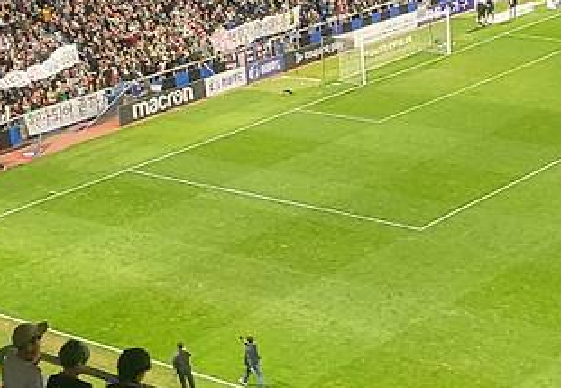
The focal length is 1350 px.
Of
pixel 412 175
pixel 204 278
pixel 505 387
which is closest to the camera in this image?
pixel 505 387

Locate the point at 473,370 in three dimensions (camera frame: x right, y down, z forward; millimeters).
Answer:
(3834, 3522, 27502)

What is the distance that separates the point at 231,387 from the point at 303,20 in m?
32.9

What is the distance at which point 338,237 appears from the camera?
35.4m

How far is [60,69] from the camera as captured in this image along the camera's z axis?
47725mm

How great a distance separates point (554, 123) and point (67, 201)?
647 inches

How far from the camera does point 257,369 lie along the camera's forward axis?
26813 mm

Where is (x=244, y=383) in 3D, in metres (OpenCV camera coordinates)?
(-0.73, 3.80, 27.23)

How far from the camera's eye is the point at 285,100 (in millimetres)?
49693

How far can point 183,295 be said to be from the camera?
3201 cm

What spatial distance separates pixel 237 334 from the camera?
29643mm

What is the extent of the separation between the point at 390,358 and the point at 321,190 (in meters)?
11.6

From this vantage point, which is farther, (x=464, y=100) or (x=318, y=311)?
(x=464, y=100)

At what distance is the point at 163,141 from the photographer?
45294mm

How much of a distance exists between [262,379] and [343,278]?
608 centimetres

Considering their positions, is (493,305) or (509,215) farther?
(509,215)

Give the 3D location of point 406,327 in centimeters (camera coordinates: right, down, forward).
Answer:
(272, 289, 2969)

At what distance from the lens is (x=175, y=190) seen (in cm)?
3995

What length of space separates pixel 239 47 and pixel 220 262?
21.3 metres

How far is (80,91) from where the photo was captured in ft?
156

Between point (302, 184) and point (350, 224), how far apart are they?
13.0ft

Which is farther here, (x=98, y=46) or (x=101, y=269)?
(x=98, y=46)

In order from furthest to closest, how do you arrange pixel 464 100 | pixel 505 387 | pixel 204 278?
pixel 464 100 > pixel 204 278 > pixel 505 387
